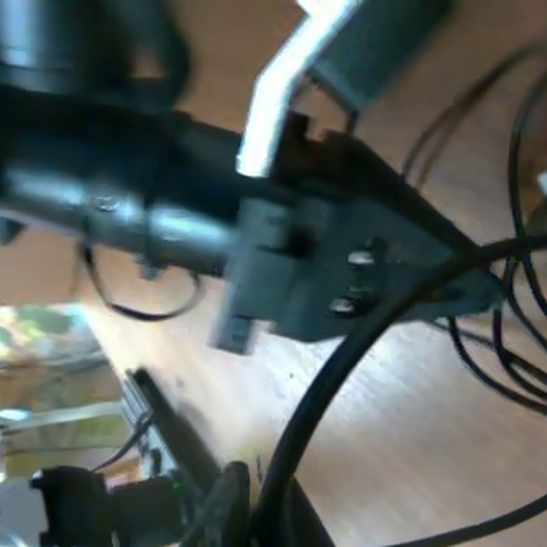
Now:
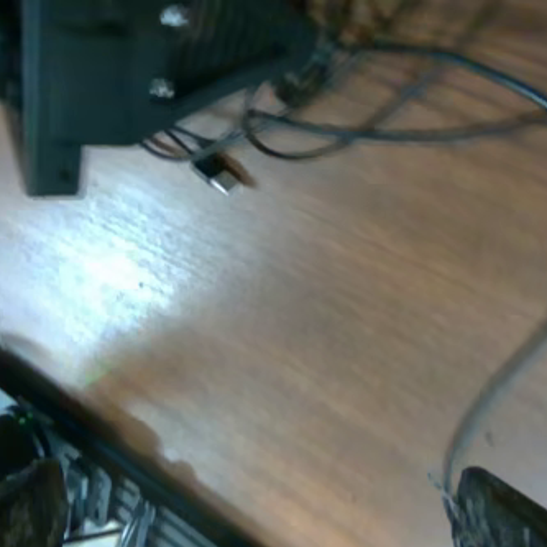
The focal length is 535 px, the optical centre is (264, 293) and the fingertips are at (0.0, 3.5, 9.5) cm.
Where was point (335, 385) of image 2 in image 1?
[458, 518]
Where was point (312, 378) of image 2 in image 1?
[435, 505]
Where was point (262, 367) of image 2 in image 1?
[385, 480]
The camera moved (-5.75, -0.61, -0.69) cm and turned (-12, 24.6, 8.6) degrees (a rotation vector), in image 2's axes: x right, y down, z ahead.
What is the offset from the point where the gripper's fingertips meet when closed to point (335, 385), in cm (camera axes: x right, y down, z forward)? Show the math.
Match in image 1: (458, 518)
Lens distortion: small
With the camera's turn undone = (458, 518) rotated by (12, -24.6, -8.6) degrees = (236, 373)
Disparity in x = 236 - 335 = -99 px
Pixels from centre = 236 - 264 = -28 px
Depth = (focal length * move right - pixels from centre * move ahead) / disparity = (535 * (-5.75) - (-28) * (-0.69)) / (-99) = (-3076.25 - 19.32) / (-99) = -3095.57 / (-99) = 31.3 cm
Right of the camera = (x - centre x) * depth / focal length = (335 - 264) * 31.3 / 535 = 4.2 cm
Down from the camera = (y - centre y) * depth / focal length = (385 - 293) * 31.3 / 535 = 5.4 cm
Offset = (right, down, depth) - fingertips = (4.2, 5.4, 31.3) - (0.0, 3.5, 9.5) = (4.2, 1.9, 21.8) cm
Would closing now pinch that exact spot? no
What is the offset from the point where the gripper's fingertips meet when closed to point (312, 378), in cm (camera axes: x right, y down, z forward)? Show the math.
Match in image 1: (435, 505)
Lens distortion: small
With the camera's turn undone = (435, 505) rotated by (12, -24.6, -8.6) degrees = (216, 367)
Disparity in x = 216 - 312 = -96 px
Pixels from centre = 216 - 264 = -48 px
Depth = (focal length * move right - pixels from centre * move ahead) / disparity = (535 * (-5.75) - (-48) * (-0.69)) / (-96) = (-3076.25 - 33.12) / (-96) = -3109.37 / (-96) = 32.4 cm
Right of the camera = (x - centre x) * depth / focal length = (312 - 264) * 32.4 / 535 = 2.9 cm
Down from the camera = (y - centre y) * depth / focal length = (378 - 293) * 32.4 / 535 = 5.1 cm
Offset = (right, down, depth) - fingertips = (2.9, 5.1, 32.4) - (0.0, 3.5, 9.5) = (2.9, 1.6, 22.9) cm
Would closing now pinch that exact spot? no
